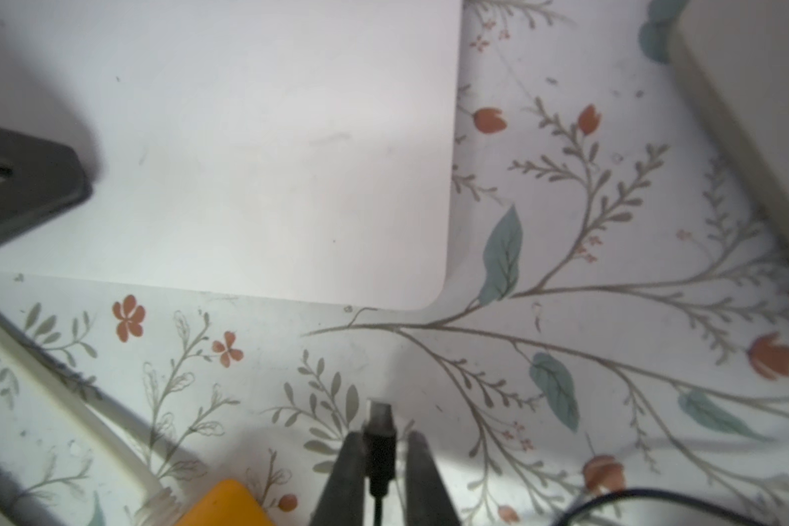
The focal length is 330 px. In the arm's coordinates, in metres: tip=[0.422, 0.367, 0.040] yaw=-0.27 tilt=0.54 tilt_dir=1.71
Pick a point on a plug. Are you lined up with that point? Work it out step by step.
Plug: at (379, 434)
Spot straight below the gripper: (388, 450)
Offset right in the image ~ -0.003 m
Offset up in the image ~ 0.004 m
Image right, in the arm's axes = (cos(yaw), sin(yaw)) = (cos(-0.27), sin(-0.27)) = (0.964, -0.267)
Image up, in the arm's axes = (-sin(yaw), cos(yaw)) = (0.267, 0.964)
Move = offset right * image right + offset up * image up = -0.003 * (0.964, -0.267) + 0.004 * (0.267, 0.964) = (-0.002, 0.005) m
Goal = tip + move = (0.422, 0.367) + (-0.002, 0.005) = (0.420, 0.372) m
Distance to move = sqrt((-0.002)**2 + 0.005**2) = 0.005 m
Lined up (within 0.02 m)? 0.005 < 0.02, so yes
